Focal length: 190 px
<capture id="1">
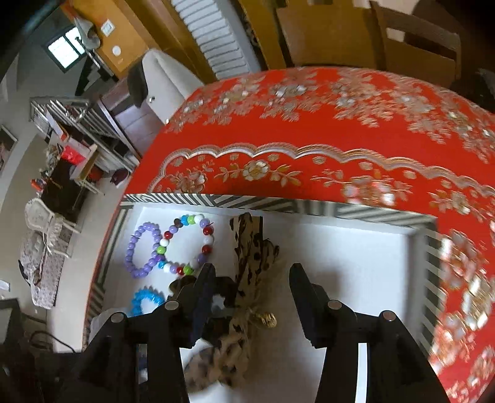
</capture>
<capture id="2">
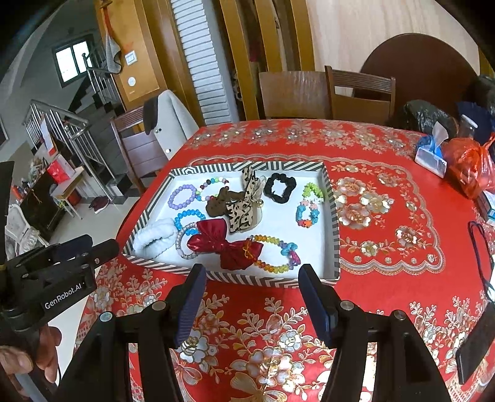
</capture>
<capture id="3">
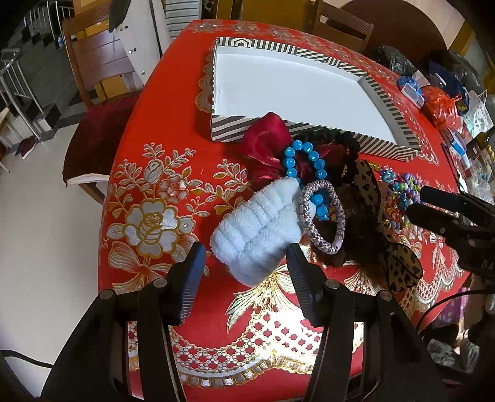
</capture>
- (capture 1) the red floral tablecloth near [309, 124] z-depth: 8.2 inches.
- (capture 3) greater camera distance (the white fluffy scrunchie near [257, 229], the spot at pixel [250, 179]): The spot at pixel [250, 179].
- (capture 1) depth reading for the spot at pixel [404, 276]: 4.2 inches.
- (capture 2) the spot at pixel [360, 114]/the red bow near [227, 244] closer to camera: The red bow near [227, 244].
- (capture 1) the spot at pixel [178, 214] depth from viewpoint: 8.1 inches.
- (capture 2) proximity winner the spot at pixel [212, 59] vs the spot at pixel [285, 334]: The spot at pixel [285, 334].
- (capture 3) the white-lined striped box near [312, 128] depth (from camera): 6.6 inches.
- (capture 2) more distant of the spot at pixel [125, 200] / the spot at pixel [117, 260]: The spot at pixel [125, 200].
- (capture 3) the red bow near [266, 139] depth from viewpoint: 6.1 inches.
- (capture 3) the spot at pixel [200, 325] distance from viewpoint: 4.8 inches.
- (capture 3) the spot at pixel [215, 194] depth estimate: 6.5 inches.
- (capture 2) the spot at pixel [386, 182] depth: 12.7 inches.
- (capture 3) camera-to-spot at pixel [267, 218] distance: 4.8 inches.
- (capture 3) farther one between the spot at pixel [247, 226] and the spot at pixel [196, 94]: The spot at pixel [196, 94].
